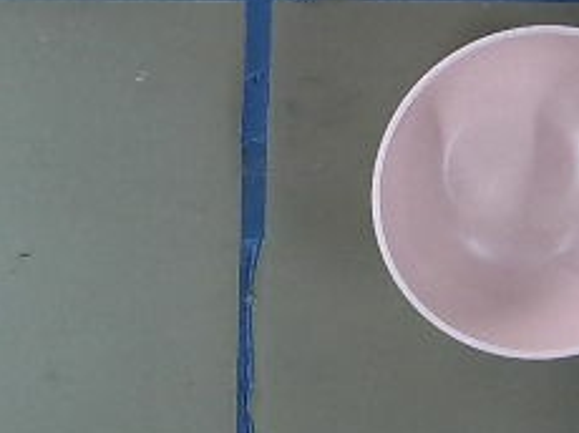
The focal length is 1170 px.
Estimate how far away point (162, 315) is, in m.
0.471
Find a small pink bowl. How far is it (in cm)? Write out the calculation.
Pixel: (542, 185)
Opposite edges: (542, 26), (542, 358)
Apparent span = 358 - 26 = 332 px
Actual span ≈ 11.9 cm
Distance = focal length * actual span / apparent span = 1170 * 11.9 / 332 = 41.9 cm
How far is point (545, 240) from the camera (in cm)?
45.9
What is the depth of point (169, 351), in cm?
47.4
